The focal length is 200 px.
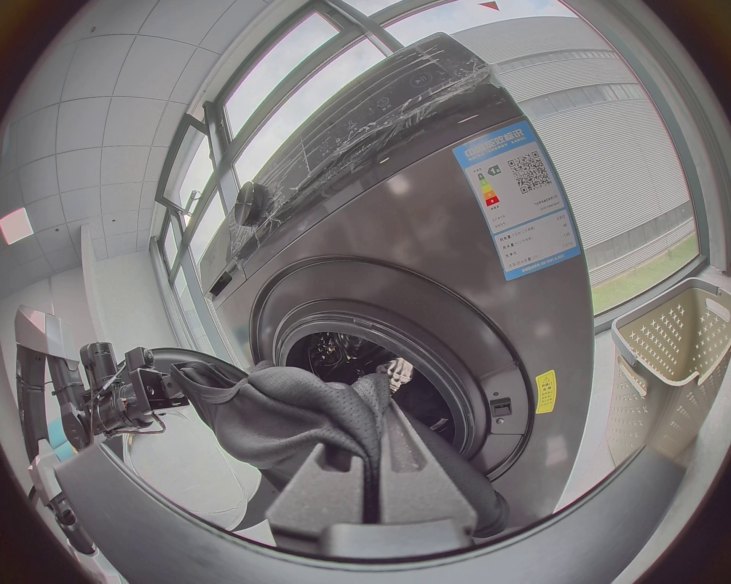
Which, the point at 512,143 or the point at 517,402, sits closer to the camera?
the point at 512,143

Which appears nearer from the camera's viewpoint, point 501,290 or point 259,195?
point 501,290

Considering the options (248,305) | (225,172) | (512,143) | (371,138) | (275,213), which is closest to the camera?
(512,143)

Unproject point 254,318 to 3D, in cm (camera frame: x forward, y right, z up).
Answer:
(30.5, -18.9, -4.5)

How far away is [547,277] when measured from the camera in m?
0.117

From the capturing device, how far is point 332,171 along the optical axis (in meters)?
0.161

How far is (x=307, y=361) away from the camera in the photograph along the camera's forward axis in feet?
1.216

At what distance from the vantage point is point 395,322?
0.643 feet

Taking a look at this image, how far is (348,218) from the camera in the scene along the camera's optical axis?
0.176m

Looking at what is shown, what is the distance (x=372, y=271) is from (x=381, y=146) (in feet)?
0.363

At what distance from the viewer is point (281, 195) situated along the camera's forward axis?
195mm

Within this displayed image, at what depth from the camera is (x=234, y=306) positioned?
1.065ft

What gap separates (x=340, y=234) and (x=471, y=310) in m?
0.136

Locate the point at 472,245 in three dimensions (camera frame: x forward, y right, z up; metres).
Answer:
(0.138, 0.081, 0.035)

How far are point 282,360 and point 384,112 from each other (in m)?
0.345

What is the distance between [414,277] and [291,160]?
180 millimetres

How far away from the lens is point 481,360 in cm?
16.5
